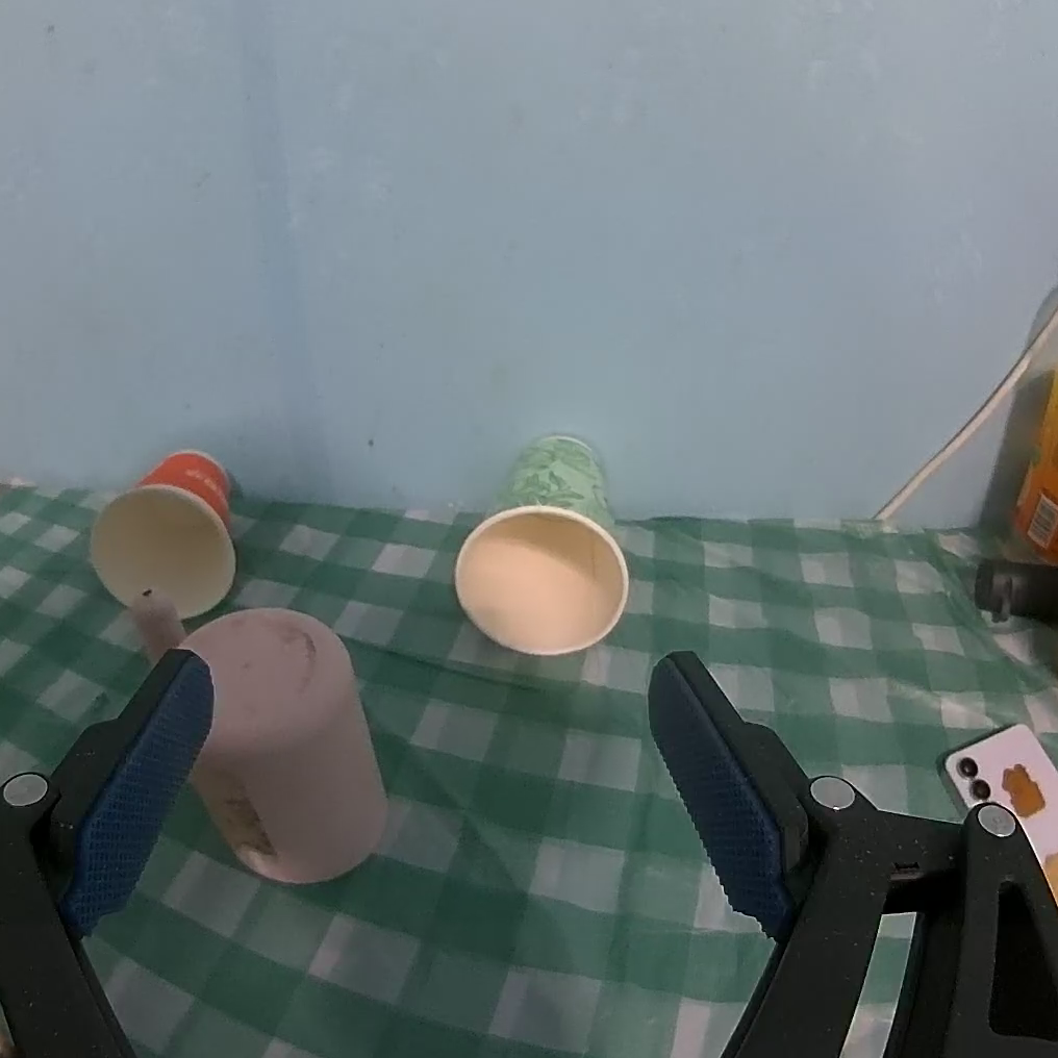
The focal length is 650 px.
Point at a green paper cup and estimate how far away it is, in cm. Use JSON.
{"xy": [542, 580], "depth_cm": 37.1}
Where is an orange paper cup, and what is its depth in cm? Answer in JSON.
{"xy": [166, 533], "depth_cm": 35.7}
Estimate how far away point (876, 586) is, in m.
0.341
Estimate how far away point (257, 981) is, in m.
0.184
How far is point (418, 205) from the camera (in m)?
0.355
